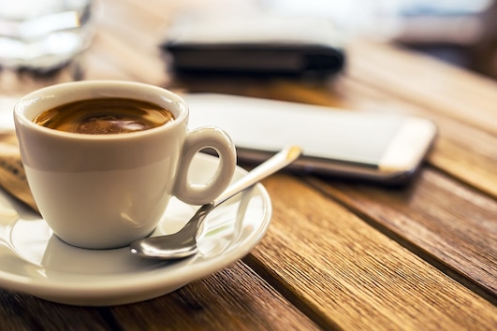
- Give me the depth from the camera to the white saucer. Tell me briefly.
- Around 14.7 inches.
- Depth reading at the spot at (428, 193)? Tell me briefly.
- 18.2 inches.
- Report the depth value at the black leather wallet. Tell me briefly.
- The depth is 24.2 inches.
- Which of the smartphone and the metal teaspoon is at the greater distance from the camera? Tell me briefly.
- The smartphone is deeper.
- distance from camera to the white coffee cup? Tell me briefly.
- Estimated at 14.6 inches.
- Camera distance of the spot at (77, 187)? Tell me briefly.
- The camera is 14.8 inches from the spot at (77, 187).
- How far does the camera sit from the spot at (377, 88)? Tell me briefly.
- Close to 24.2 inches.
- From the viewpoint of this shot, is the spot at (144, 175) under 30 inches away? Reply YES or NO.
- YES.
